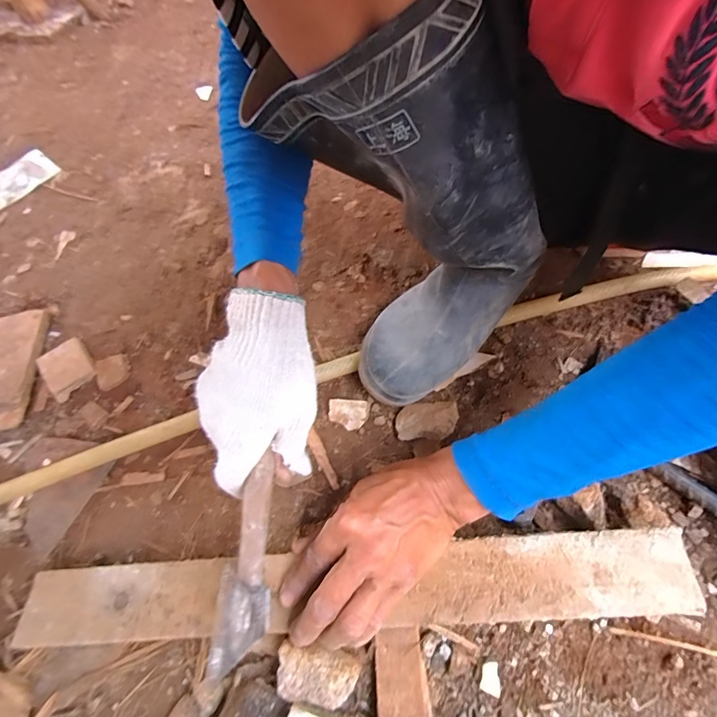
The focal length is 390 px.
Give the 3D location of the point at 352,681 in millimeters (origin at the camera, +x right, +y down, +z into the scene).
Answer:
(-4, 239, 291)

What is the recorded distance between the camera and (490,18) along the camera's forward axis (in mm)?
185

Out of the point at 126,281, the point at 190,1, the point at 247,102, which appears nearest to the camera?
the point at 247,102

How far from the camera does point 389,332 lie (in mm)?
415

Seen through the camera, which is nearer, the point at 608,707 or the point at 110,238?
the point at 608,707

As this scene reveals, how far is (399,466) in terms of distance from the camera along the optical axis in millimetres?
319

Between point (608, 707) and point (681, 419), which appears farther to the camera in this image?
point (608, 707)

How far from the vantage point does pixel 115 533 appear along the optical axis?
0.390m

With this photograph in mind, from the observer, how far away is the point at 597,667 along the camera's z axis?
0.997ft

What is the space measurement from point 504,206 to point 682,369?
0.487 ft

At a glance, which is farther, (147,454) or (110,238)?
(110,238)

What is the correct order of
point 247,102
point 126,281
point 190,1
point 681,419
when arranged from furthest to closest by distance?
1. point 190,1
2. point 126,281
3. point 247,102
4. point 681,419

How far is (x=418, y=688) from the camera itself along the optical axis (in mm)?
294

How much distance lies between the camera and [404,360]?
393mm

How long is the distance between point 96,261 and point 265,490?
0.459 metres

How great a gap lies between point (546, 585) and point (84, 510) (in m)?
0.432

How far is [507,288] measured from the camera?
38.6 cm

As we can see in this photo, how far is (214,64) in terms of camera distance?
79.0cm

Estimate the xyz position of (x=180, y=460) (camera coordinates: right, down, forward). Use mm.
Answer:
(-186, 107, 412)

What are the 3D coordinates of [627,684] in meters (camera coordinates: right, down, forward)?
(0.203, 0.246, 0.298)

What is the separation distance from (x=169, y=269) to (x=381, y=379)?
0.353 metres

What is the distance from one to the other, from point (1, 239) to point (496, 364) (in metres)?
0.734

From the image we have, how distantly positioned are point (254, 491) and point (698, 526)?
1.275 feet
